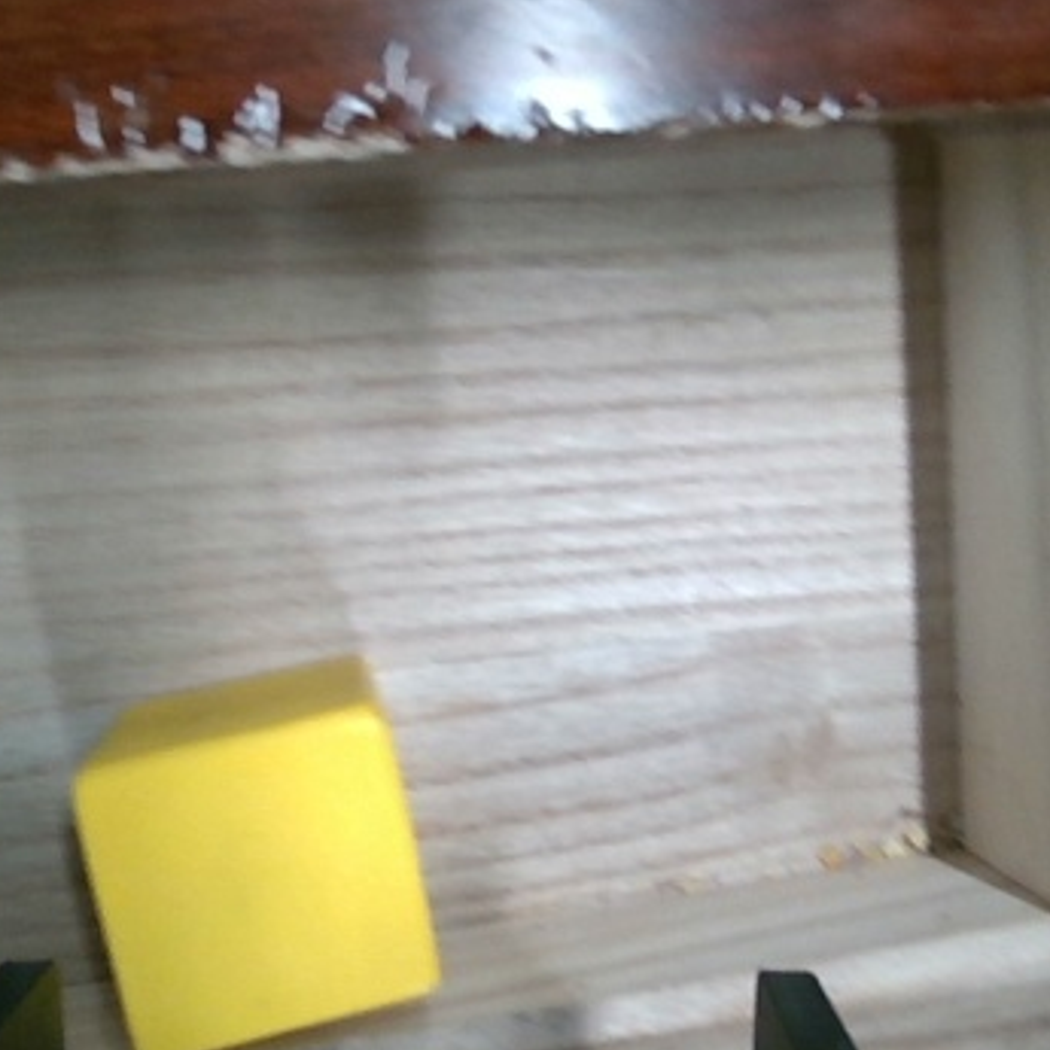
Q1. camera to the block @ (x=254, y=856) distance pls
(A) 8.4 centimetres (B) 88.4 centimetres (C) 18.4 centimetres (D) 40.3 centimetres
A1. C

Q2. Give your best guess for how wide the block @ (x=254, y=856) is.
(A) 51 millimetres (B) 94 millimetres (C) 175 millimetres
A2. A

